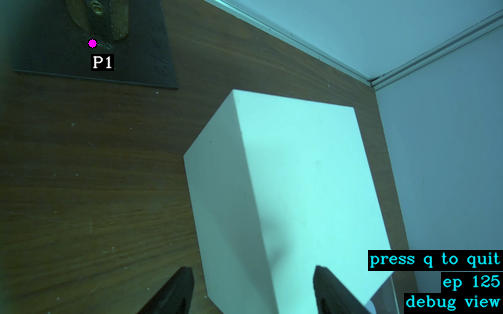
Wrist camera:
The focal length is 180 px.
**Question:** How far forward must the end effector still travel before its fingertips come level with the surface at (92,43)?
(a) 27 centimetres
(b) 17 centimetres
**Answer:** b

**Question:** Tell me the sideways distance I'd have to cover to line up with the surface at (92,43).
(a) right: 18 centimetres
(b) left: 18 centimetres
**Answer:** b

